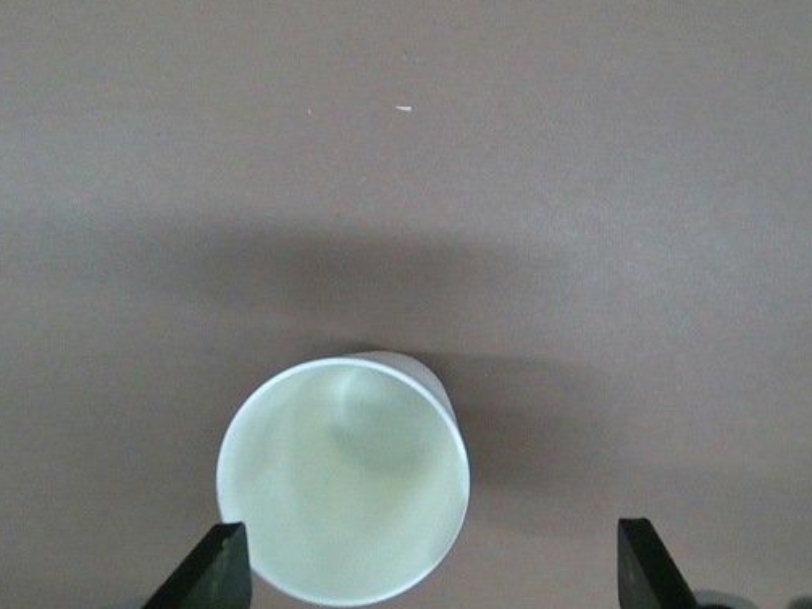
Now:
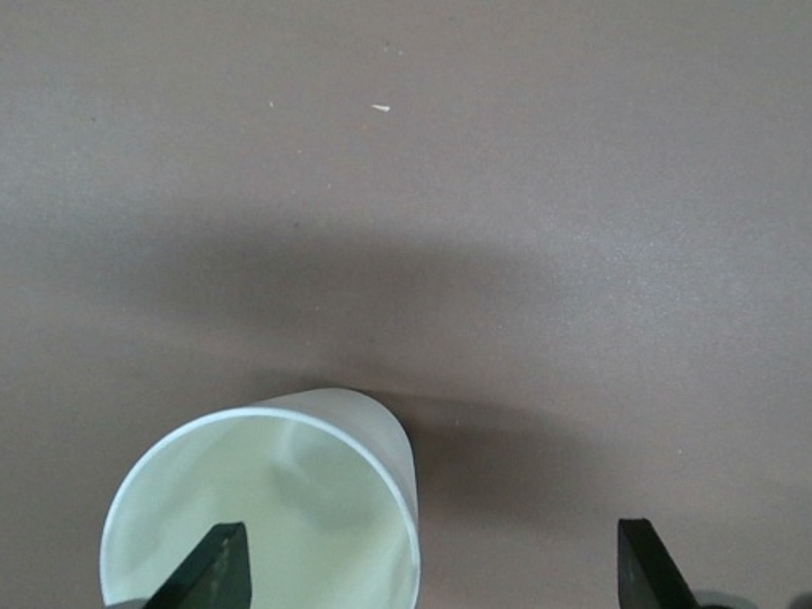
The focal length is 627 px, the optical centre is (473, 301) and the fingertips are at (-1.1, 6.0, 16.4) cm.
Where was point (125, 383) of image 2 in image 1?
[202, 358]
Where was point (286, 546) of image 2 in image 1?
[350, 485]
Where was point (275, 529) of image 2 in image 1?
[339, 472]
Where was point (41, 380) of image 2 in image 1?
[131, 358]
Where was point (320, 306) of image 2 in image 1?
[362, 282]
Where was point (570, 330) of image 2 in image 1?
[578, 290]
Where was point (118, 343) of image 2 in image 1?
[193, 324]
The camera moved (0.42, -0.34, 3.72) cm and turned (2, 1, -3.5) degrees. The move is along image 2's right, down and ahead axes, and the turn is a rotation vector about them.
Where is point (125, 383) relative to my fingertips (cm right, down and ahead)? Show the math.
In image 1: (202, 358)
Lens distortion: small
With the camera's turn undone = (202, 358) rotated by (-2, -1, 3.5) degrees = (184, 363)
Parallax in x = 184 - 125 = 59 px
Pixels from centre = 184 - 473 = -289 px
Depth = (focal length * move right - pixels from centre * move ahead) / parallax = (627 * 0.42 - (-289) * 3.72) / 59 = (263.34 - (-1075.08)) / 59 = 1338.42 / 59 = 22.7 cm
Right of the camera ~ -12.8 cm
Down from the camera ~ 3.0 cm
From the fingertips = (right, down, depth) - fingertips = (-12.8, 3.0, 22.7) - (-1.1, 6.0, 16.4) = (-11.7, -3.0, 6.3) cm
Between the fingers? no
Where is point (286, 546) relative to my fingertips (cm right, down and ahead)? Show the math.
In image 1: (350, 485)
Lens distortion: small
With the camera's turn undone = (350, 485) rotated by (-2, -1, 3.5) degrees = (325, 501)
Parallax in y = 501 - 546 = -45 px
Pixels from centre = 501 - 301 = 200 px
Depth = (focal length * move down - pixels from centre * move ahead) / parallax = (627 * (-0.34) - 200 * 3.72) / (-45) = (-213.18 - 744) / (-45) = -957.18 / (-45) = 21.3 cm
Right of the camera = (x - centre x) * depth / focal length = (286 - 473) * 21.3 / 627 = -6.4 cm
Down from the camera = (y - centre y) * depth / focal length = (546 - 301) * 21.3 / 627 = 8.3 cm
From the fingertips = (right, down, depth) - fingertips = (-6.4, 8.3, 21.3) - (-1.1, 6.0, 16.4) = (-5.3, 2.3, 4.9) cm
Between the fingers? no
